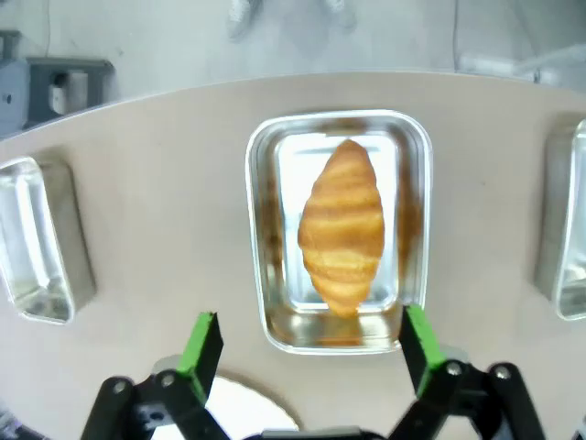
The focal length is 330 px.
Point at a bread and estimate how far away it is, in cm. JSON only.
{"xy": [343, 240], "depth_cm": 23.2}
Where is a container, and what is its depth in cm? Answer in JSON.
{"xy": [261, 230], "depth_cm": 24.0}
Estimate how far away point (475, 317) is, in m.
0.289
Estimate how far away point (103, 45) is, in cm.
103.2
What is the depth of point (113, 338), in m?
0.347
